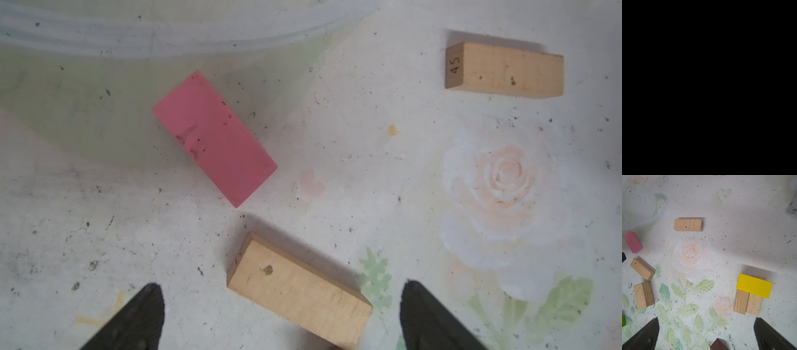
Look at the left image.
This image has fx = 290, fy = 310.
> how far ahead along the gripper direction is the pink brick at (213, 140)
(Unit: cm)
6.4 centimeters in the pointing direction.
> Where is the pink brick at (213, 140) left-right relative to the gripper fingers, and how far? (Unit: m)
0.033 meters left.
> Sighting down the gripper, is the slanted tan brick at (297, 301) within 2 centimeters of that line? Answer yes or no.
No.
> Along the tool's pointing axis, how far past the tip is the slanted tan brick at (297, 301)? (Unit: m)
0.034 meters more.
